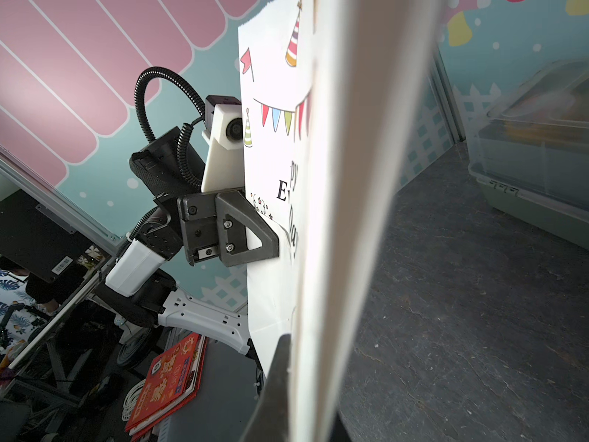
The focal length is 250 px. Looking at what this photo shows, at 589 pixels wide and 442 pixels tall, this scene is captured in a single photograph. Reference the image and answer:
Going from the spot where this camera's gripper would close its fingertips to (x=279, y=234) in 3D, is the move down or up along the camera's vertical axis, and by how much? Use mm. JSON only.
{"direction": "up", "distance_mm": 40}

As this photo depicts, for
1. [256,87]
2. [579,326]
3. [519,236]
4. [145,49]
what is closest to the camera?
[256,87]

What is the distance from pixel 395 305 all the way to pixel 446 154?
508 mm

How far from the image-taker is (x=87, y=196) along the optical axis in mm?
656

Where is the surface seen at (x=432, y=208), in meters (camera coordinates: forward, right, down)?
(0.672, 0.377, -0.033)

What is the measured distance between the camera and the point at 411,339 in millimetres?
487

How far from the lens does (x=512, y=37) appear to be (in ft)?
1.66

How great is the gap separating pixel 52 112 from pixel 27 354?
0.60 meters

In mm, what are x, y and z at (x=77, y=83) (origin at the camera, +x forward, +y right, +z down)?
(561, -498, -295)

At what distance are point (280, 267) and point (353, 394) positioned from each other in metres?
0.44

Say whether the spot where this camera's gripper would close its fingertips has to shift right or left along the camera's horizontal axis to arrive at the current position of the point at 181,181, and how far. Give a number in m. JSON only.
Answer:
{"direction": "left", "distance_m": 0.137}

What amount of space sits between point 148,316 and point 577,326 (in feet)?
2.34

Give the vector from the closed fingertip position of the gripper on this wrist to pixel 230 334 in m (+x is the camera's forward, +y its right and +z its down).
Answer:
(0.428, -0.135, 0.173)

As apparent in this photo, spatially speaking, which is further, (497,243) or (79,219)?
(79,219)

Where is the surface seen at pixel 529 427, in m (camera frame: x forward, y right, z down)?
(0.331, 0.309, 0.253)

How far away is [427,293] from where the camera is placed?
1.731ft

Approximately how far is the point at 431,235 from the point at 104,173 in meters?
0.85

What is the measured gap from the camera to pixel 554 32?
0.44 metres

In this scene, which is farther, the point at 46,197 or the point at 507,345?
the point at 46,197

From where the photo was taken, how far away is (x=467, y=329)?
443 millimetres

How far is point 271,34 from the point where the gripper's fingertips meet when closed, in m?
0.15

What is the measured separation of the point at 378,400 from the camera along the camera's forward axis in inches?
17.93

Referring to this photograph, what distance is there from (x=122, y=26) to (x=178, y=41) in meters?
0.12

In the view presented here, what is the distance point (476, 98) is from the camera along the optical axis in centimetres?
66.8

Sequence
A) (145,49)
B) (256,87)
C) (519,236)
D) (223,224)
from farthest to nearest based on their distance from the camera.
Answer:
(145,49)
(519,236)
(223,224)
(256,87)

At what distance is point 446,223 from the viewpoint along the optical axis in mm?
612
